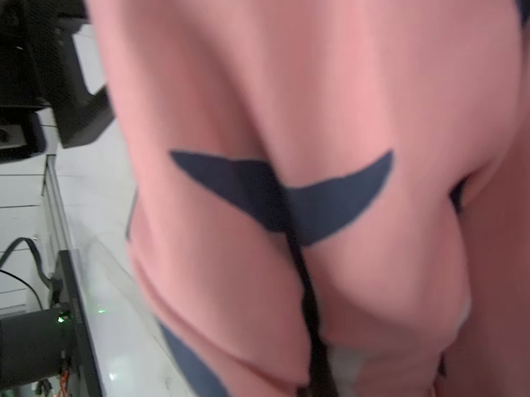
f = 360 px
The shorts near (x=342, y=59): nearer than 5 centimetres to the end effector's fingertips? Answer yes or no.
No.
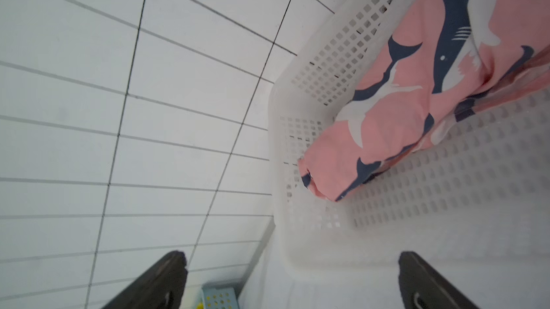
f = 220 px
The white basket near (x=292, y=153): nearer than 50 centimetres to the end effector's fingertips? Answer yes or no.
Yes.
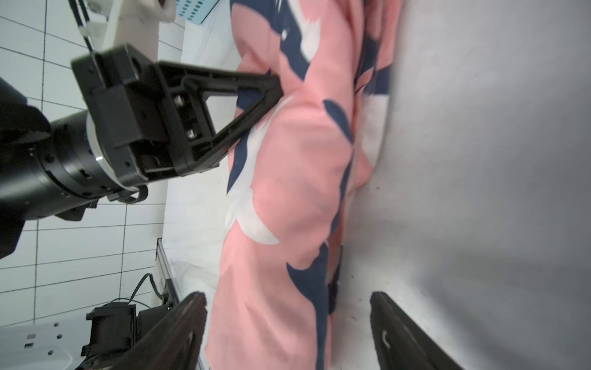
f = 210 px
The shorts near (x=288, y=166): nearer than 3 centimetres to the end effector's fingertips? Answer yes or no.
No.
